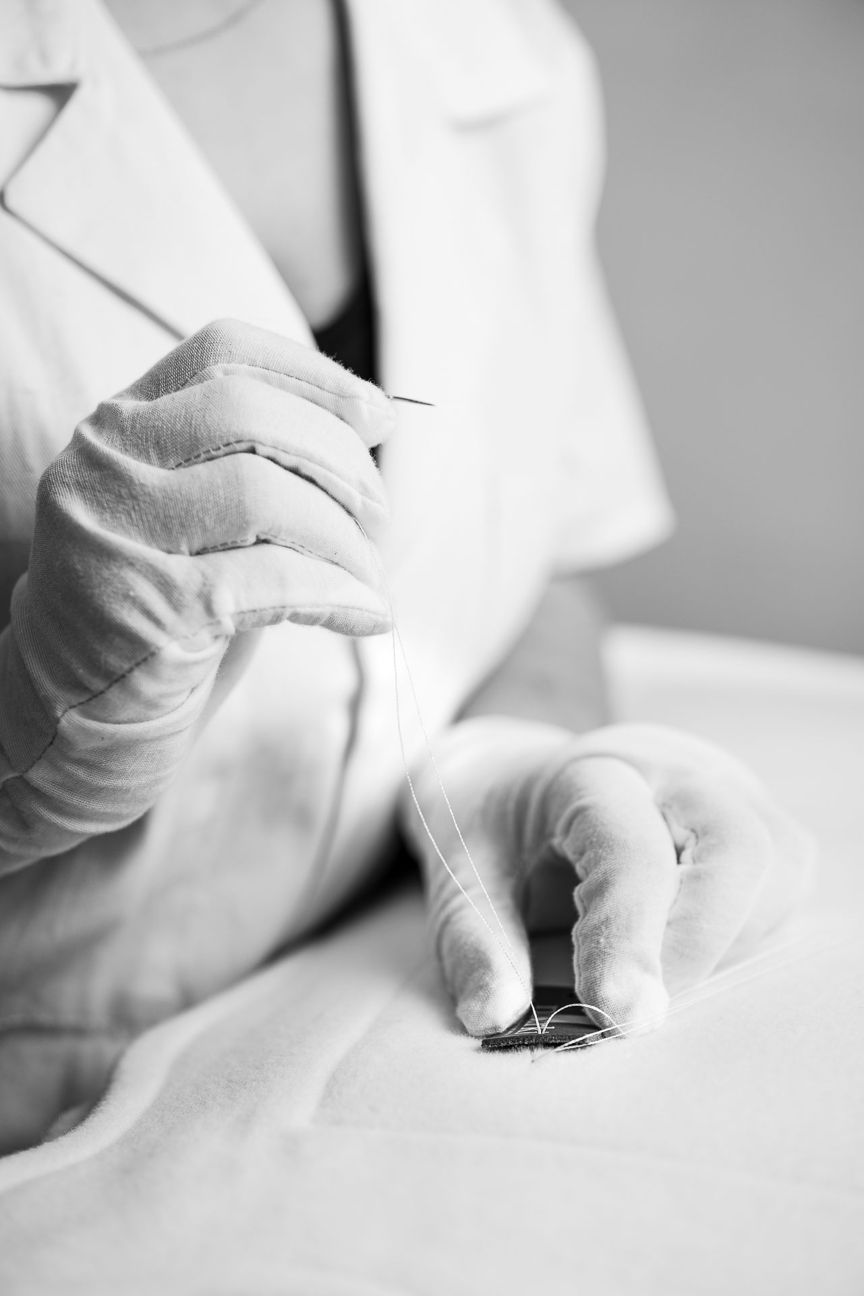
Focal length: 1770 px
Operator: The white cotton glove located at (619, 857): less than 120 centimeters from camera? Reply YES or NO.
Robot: YES
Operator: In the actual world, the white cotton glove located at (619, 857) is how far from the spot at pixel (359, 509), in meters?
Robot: Roughly 0.125 meters.
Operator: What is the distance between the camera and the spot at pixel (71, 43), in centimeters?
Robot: Maybe 56.5 centimeters.
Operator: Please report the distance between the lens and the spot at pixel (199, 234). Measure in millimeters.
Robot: About 575 millimeters.
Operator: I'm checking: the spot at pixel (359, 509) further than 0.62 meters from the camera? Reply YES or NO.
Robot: NO
